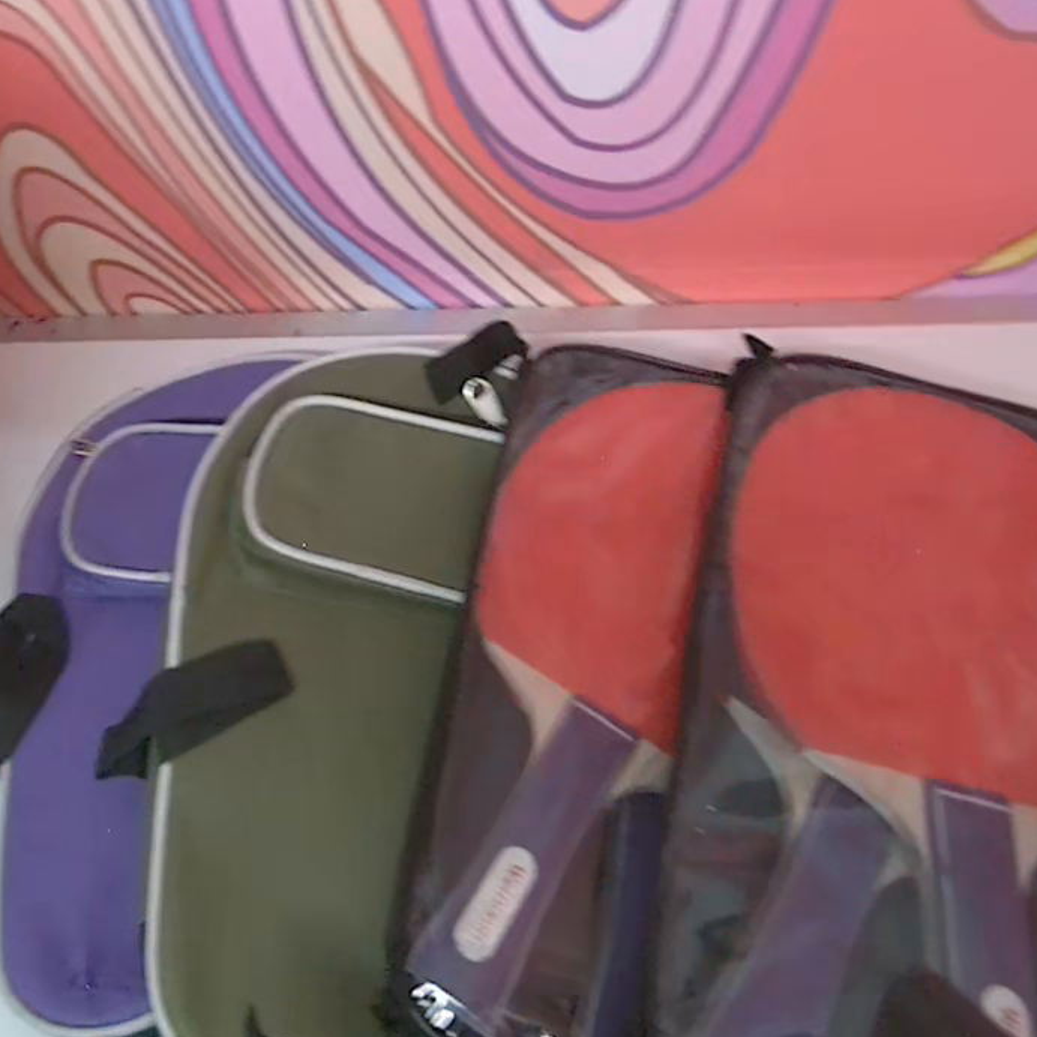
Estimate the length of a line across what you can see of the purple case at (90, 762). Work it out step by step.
Real size ≈ 26.4 cm
Endpoints: (34, 1019), (175, 381)
Size in the image = √((175 - 34)² + (1019 - 381)²) = 653 px
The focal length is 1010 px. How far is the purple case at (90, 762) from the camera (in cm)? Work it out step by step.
Depth = focal length × real size / size in the image = 1010 × 26.4 / 653 = 40.8 cm
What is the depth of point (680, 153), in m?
0.48
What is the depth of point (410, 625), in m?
0.39
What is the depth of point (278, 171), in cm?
52.4
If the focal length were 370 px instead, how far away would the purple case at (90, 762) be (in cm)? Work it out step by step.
Depth = focal length × real size / size in the image = 370 × 26.4 / 653 = 15.0 cm
